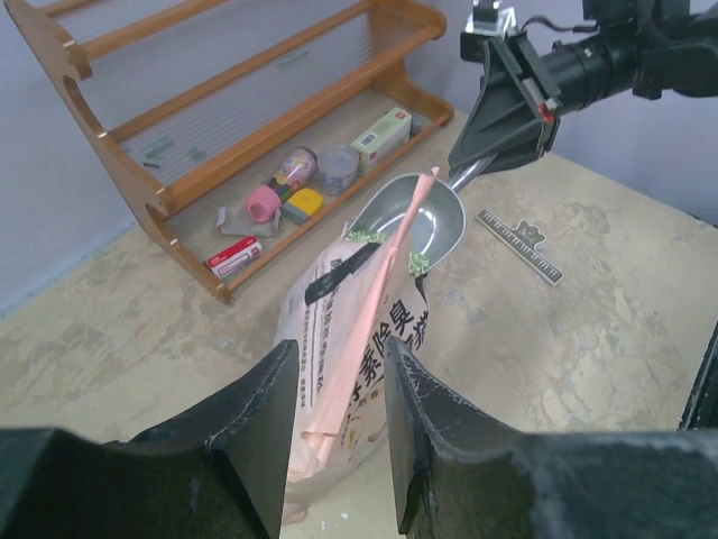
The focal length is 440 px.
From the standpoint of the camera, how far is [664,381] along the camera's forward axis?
1.645ft

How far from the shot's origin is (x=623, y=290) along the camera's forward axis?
0.572 meters

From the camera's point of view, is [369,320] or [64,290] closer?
[369,320]

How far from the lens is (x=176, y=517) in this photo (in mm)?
55

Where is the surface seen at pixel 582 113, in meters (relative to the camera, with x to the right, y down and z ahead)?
(0.347, -0.253, 0.689)

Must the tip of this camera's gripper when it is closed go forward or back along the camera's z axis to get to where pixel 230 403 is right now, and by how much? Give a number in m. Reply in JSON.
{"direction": "back", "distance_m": 0.060}

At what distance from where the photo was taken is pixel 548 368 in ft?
1.670

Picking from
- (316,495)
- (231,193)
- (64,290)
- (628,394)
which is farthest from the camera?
(231,193)

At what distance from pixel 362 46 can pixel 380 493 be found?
59.7cm

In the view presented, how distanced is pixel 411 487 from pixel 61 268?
25.57 inches

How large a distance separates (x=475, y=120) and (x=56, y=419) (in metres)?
0.529

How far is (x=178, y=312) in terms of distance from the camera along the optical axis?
0.545 meters

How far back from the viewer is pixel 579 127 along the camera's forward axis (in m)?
0.706

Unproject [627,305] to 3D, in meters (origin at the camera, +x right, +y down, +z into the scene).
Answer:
(0.340, 0.042, 0.559)

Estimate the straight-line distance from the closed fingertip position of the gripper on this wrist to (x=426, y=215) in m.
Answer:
0.267

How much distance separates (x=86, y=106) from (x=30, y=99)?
8.1cm

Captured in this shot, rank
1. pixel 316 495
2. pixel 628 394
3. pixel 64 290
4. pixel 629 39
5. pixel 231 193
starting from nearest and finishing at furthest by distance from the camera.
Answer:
pixel 629 39 → pixel 316 495 → pixel 628 394 → pixel 64 290 → pixel 231 193

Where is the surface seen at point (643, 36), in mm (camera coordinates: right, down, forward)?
(228, -194, 353)

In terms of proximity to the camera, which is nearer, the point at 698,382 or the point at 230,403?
the point at 230,403

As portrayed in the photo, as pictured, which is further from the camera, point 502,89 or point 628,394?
point 628,394

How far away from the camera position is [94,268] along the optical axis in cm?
58.1

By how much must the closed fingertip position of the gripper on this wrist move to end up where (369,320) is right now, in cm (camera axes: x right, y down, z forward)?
(1.1, 0.4, 12.2)

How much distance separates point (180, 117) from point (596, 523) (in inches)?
23.12

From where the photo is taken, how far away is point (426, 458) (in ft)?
0.221

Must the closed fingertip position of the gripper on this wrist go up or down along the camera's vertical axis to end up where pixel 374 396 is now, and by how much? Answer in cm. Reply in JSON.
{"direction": "down", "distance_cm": 7.2}

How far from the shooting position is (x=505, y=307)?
1.823 feet

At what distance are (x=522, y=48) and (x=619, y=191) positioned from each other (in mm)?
407
